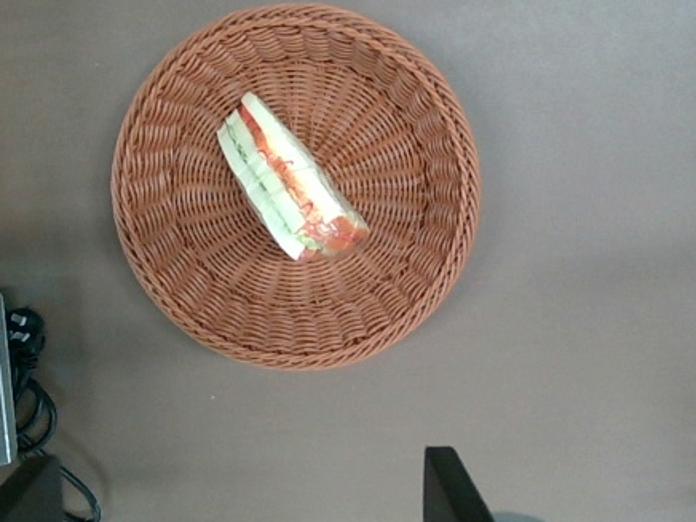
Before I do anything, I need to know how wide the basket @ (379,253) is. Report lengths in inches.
About 11.5 in
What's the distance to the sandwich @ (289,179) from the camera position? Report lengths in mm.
About 441 mm
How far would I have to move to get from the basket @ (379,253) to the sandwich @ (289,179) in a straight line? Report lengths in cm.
About 13.8 cm
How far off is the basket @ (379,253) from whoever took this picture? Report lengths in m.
About 0.547 m
